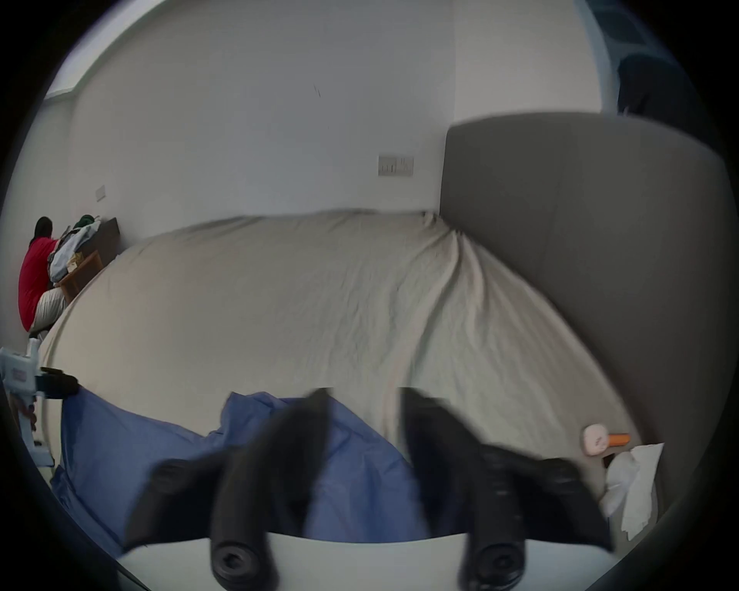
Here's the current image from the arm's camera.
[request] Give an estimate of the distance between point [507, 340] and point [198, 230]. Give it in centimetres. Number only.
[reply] 136.3
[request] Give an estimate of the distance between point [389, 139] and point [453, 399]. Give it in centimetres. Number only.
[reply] 109.5
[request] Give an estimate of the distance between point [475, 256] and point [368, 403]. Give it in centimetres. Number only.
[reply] 57.7
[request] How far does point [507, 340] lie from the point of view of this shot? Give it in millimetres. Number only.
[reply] 347
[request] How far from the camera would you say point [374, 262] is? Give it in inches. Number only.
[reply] 22.9
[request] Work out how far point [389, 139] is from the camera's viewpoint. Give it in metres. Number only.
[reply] 0.885
